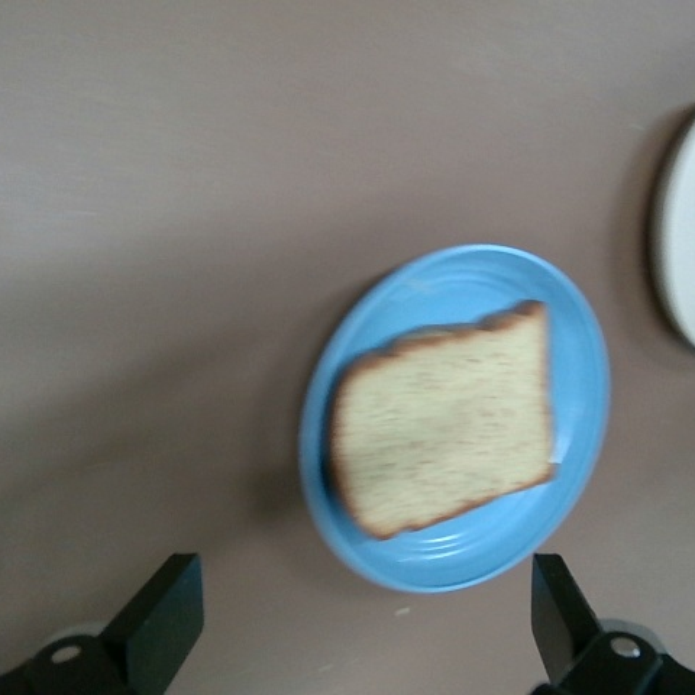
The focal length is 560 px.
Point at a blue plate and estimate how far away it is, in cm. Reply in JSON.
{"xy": [462, 283], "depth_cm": 31.2}
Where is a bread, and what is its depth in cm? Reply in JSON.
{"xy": [439, 430], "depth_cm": 31.0}
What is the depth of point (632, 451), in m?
0.43
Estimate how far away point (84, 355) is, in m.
0.24
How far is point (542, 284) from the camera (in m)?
0.34
